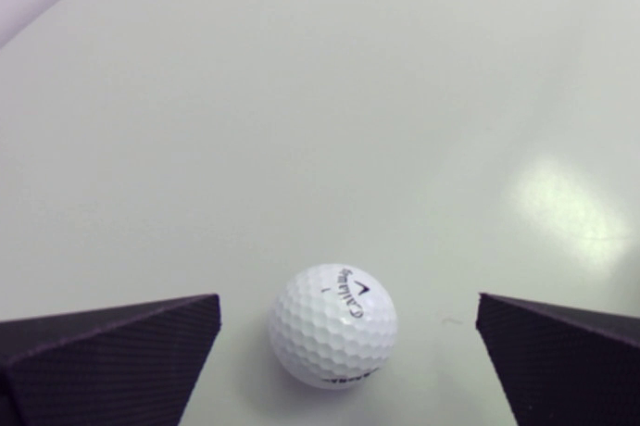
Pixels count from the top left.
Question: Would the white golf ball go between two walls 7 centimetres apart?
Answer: Yes

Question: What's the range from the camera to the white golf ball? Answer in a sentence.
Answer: I'd say 12.1 centimetres.

